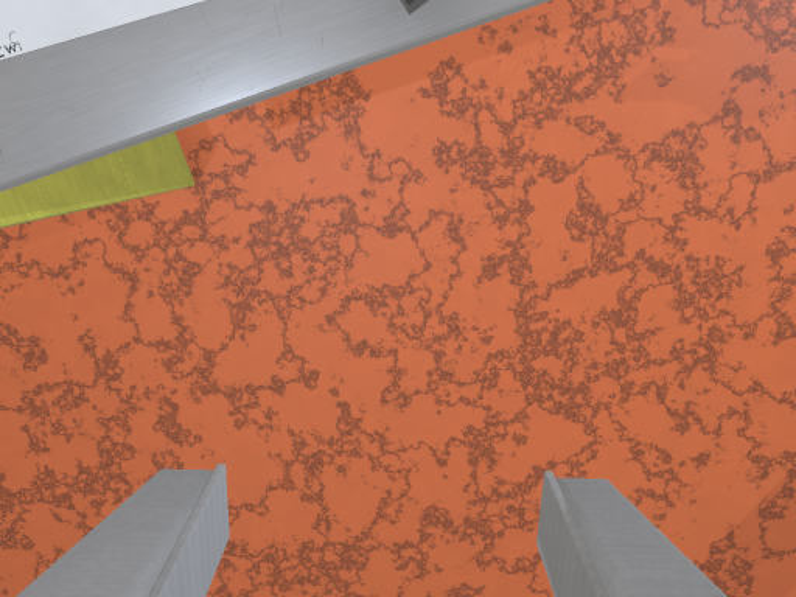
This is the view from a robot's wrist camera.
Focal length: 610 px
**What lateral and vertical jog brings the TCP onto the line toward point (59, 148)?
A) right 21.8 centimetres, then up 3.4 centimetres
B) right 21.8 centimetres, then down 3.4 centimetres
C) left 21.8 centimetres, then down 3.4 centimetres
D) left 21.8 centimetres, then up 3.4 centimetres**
D)

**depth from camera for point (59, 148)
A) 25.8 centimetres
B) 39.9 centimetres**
B)

